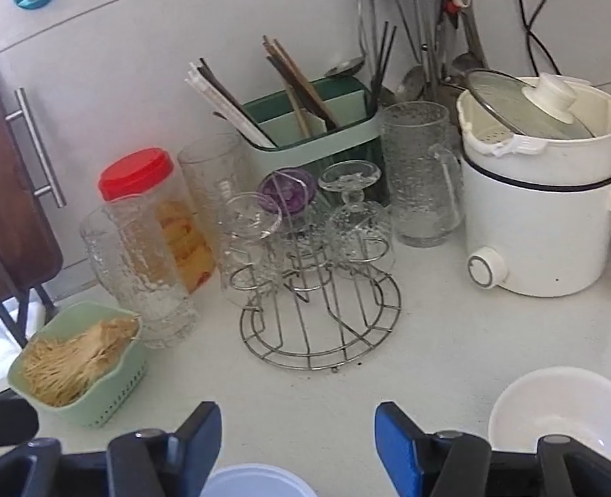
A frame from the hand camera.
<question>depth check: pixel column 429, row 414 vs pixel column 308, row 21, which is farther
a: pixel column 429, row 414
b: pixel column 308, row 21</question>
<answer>b</answer>
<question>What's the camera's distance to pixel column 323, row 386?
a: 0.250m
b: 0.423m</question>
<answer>b</answer>
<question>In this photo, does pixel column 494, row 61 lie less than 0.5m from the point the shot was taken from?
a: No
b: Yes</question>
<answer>a</answer>
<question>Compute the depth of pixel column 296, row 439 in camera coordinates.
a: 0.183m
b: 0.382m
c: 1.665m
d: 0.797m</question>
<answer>b</answer>
